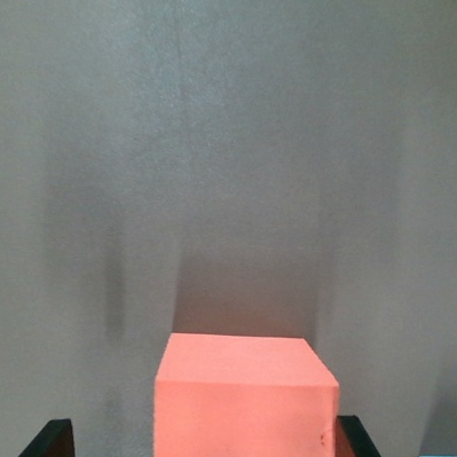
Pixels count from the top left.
Operator question: how far should I jog the arm left/right and up/down to center on the orange block in centimetres? Digits only. Use signs: + is right and up. Answer: +1.5, +1.5
